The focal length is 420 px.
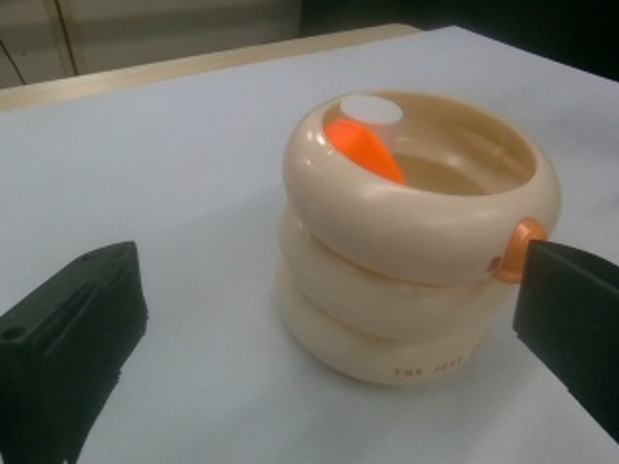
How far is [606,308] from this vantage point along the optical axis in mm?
69

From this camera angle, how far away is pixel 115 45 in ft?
4.495

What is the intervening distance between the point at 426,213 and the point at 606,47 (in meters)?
0.757

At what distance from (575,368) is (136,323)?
0.272 feet

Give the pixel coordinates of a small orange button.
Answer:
[517,250]

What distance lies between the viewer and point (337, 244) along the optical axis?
14.3cm

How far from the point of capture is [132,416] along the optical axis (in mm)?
167

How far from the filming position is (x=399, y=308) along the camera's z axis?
148 millimetres

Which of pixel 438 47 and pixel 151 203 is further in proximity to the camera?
pixel 438 47

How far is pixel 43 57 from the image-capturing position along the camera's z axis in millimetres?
1238

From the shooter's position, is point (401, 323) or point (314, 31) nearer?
point (401, 323)

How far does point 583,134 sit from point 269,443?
1.324 ft

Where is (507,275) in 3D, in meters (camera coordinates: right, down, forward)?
(0.062, 0.014, 0.134)

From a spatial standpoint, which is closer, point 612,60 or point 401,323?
point 401,323

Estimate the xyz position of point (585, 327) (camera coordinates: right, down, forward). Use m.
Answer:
(0.047, 0.016, 0.074)

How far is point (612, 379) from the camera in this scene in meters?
0.070

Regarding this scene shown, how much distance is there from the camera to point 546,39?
74.6cm

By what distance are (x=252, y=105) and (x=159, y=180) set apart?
0.444 feet
